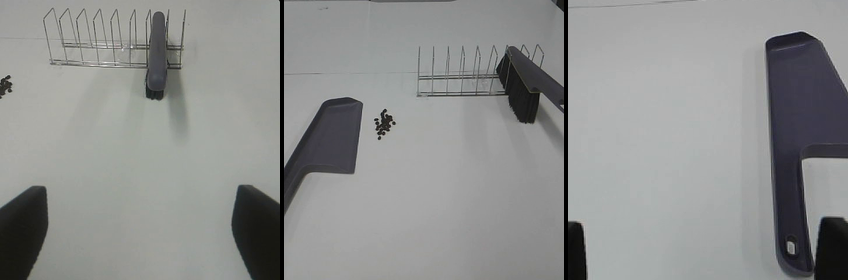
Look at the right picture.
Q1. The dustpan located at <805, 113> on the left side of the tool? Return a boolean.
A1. false

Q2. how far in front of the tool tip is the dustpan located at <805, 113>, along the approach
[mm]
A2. 345 millimeters

